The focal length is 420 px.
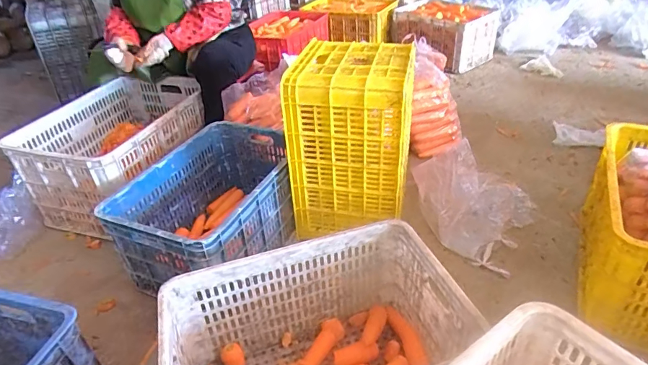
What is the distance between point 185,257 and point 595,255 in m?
0.997

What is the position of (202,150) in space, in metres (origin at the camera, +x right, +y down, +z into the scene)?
(-0.403, -0.106, 1.400)

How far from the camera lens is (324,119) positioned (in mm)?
1058

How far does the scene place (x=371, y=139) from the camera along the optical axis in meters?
1.048

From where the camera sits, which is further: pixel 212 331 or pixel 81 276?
pixel 81 276

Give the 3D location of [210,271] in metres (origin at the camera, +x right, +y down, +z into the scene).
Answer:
(-0.228, 0.179, 0.847)

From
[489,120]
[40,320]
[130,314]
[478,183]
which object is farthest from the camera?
[489,120]

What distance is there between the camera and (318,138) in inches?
42.98

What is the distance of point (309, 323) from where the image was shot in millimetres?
1008

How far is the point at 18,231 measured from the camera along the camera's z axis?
4.770 feet

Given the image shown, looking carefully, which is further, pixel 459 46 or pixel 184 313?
pixel 459 46

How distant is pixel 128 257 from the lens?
110.8 centimetres

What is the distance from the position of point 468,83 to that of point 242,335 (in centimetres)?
191.6

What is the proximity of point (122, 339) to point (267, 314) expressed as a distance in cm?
39.4

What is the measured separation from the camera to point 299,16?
2.512 meters

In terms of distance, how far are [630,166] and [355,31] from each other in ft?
6.102

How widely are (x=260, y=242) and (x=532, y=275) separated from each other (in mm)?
762

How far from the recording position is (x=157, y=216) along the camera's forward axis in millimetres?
1248

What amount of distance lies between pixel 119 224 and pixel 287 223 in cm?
47.6

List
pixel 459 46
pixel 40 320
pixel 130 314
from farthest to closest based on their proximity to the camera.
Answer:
pixel 459 46 > pixel 130 314 > pixel 40 320

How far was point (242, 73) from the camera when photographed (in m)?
1.633

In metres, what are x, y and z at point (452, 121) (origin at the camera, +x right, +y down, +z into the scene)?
(0.503, -0.239, 1.658)

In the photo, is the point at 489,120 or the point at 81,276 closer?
the point at 81,276
